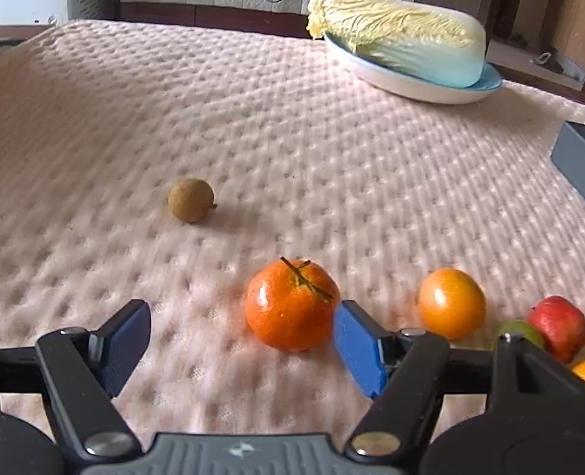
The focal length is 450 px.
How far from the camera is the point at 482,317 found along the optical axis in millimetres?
200

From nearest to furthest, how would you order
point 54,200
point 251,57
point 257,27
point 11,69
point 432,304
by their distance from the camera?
point 432,304 → point 54,200 → point 11,69 → point 251,57 → point 257,27

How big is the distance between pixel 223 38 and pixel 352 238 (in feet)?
1.149

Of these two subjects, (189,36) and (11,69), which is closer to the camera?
(11,69)

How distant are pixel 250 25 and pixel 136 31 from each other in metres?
1.336

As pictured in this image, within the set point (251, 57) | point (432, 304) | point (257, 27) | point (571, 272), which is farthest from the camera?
point (257, 27)

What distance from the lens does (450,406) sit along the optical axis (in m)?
0.176

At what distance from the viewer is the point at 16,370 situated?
0.083 meters

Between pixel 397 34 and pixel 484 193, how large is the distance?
8.17 inches

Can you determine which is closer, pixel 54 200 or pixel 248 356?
pixel 248 356

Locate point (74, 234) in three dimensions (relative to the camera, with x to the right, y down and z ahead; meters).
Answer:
(-0.115, 0.000, 0.220)

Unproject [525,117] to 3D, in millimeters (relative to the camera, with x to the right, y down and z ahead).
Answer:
(272, -131, 457)

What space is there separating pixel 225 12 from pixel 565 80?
233.0cm

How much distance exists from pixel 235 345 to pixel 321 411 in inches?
1.84

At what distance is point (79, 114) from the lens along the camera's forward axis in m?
0.309

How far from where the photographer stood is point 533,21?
2.991 metres

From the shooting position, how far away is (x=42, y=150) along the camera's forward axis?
0.267 m

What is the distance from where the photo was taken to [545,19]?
2.940m

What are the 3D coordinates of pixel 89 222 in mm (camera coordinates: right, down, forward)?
(-110, -7, 229)

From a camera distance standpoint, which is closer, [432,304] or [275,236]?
[432,304]

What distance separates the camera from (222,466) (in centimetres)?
5.6

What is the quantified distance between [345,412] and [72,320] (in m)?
0.123

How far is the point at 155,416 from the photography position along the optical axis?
156 millimetres
